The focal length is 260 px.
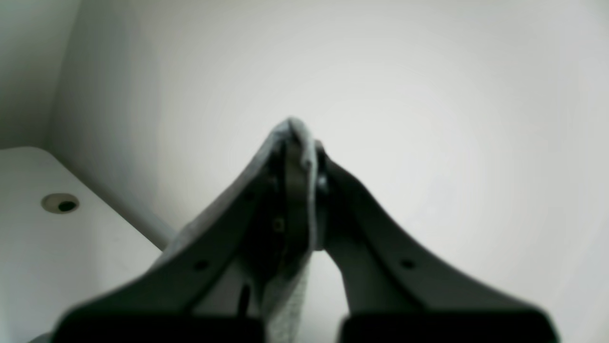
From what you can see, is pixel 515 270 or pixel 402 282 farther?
pixel 515 270

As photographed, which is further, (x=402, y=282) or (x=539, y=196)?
(x=539, y=196)

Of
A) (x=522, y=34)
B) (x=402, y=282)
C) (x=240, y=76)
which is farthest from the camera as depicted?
(x=240, y=76)

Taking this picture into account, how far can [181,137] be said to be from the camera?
0.65 m

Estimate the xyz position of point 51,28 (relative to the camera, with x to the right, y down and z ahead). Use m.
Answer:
(-0.660, -0.372, 0.665)

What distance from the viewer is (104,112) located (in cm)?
70.6

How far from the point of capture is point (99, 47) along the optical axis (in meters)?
0.68

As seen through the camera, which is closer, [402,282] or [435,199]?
[402,282]

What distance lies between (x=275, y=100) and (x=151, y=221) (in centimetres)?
49.2

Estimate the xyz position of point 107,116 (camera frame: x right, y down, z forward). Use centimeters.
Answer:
(-53.9, -15.2, 70.6)

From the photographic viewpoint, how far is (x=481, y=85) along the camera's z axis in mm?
448

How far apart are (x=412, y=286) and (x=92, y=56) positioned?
92.7 cm

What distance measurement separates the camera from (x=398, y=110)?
49.3 centimetres

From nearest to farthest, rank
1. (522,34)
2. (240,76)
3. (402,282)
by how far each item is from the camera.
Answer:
(402,282) < (522,34) < (240,76)

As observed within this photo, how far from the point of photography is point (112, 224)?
63.6cm

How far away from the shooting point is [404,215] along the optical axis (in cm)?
52.2

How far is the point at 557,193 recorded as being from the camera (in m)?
0.45

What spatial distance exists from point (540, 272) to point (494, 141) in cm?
25.7

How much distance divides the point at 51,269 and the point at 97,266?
7.1 cm

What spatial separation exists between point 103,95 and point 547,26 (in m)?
0.98

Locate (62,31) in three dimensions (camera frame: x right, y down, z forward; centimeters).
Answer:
(-64.9, -37.6, 68.5)

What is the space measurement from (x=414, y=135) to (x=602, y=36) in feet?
1.00

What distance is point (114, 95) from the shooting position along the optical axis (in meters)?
0.69
